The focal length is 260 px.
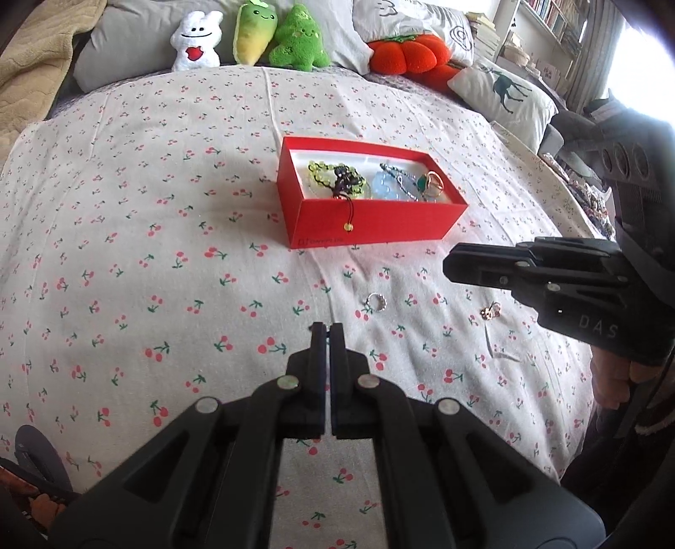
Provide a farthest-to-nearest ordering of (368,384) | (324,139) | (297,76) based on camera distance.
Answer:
(297,76)
(324,139)
(368,384)

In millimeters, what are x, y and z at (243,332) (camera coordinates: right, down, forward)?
(-56, 45, 164)

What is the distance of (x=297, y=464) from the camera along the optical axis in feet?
0.40

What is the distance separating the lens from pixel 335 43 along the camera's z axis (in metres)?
0.55

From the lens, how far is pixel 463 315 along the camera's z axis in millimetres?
218

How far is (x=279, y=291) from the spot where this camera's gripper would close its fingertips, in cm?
7.0

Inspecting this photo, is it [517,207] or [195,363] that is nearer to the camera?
[195,363]

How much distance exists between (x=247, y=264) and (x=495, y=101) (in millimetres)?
944

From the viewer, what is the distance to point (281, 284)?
19.2cm

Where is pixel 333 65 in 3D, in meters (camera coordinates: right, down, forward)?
(0.022, -0.624, 0.632)

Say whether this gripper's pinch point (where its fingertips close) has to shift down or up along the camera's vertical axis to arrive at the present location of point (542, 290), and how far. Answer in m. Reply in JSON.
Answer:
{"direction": "up", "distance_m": 0.024}

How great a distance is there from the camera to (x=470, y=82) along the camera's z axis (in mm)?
630

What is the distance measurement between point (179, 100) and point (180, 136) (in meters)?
0.10

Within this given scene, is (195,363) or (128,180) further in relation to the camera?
(128,180)

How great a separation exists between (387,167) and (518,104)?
816 mm

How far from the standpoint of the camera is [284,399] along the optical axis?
0.07 metres

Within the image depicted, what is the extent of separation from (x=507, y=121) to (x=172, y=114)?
0.93 m

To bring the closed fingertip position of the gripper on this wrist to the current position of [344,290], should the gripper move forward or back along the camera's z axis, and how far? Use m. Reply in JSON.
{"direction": "forward", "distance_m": 0.075}

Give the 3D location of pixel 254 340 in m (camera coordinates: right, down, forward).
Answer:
(-0.048, 0.049, 0.164)

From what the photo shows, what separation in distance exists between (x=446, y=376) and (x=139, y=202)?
1.050ft

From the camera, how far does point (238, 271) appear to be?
187 millimetres

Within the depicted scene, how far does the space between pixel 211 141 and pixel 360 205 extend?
0.699 feet

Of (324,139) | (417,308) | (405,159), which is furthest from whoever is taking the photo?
(405,159)

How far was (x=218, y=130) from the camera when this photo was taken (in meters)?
0.29

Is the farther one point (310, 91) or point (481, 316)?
point (310, 91)

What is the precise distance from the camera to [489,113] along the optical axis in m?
0.64

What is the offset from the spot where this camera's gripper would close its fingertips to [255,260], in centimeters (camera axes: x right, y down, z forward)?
(-5.5, -3.9, 6.7)
